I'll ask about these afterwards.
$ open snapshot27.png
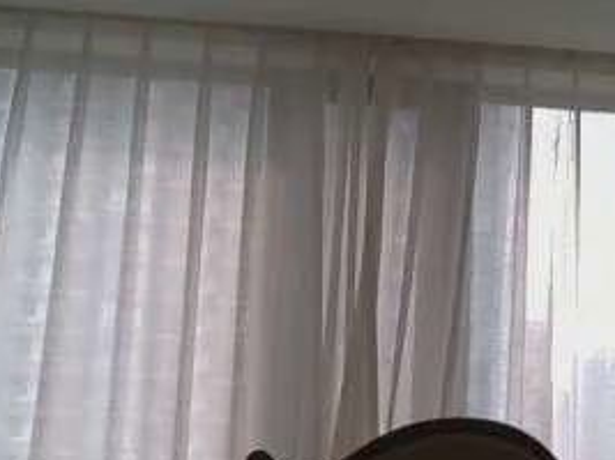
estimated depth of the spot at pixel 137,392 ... 282 centimeters
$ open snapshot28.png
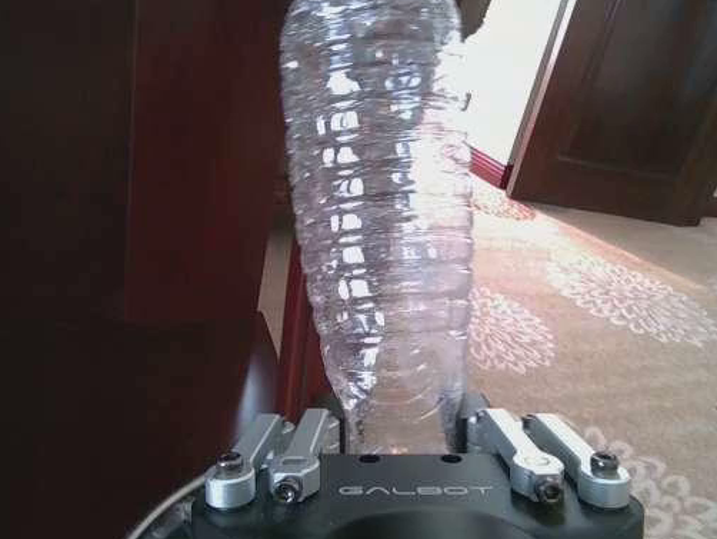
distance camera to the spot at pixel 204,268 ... 74 centimeters
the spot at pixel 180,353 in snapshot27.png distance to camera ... 285 centimeters
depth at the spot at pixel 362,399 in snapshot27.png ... 278 centimeters
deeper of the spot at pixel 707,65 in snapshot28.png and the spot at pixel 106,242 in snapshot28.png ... the spot at pixel 707,65 in snapshot28.png
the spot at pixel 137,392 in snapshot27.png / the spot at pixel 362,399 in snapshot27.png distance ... 70 centimeters
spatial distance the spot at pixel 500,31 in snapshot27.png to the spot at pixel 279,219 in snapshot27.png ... 91 centimeters
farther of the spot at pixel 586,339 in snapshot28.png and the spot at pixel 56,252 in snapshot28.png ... the spot at pixel 586,339 in snapshot28.png
